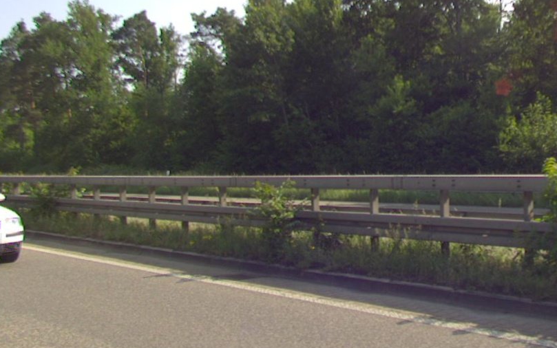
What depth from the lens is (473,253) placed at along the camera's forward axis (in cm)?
881

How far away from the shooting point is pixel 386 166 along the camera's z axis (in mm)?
42654

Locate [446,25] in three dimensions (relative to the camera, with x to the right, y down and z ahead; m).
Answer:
(13.05, -11.34, 51.99)

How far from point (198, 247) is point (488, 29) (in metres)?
38.6

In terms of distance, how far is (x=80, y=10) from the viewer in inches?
3237

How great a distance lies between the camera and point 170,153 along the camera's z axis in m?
70.5

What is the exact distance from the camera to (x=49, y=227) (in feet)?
55.4

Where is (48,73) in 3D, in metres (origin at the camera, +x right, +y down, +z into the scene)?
(-24.27, -10.73, 80.55)

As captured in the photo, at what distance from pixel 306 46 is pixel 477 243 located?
44850 millimetres

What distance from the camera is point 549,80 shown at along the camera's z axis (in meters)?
51.3

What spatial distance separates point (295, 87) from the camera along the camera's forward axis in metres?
54.0

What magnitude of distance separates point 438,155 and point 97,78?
54846 mm

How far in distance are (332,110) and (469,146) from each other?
17.2 metres

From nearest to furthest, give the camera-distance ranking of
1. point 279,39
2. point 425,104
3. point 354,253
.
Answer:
point 354,253 < point 425,104 < point 279,39

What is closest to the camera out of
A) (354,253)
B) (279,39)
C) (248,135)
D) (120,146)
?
(354,253)

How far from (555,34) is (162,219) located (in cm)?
4095

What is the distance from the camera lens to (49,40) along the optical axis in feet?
281

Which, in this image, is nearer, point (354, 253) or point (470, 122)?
point (354, 253)

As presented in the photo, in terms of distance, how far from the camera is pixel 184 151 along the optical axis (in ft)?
235

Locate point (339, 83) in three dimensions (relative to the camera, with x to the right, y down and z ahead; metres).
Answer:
(4.56, -6.57, 51.32)

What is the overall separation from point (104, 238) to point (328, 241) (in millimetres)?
5848

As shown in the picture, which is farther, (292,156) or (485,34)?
(292,156)

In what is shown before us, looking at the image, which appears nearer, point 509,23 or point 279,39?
point 279,39
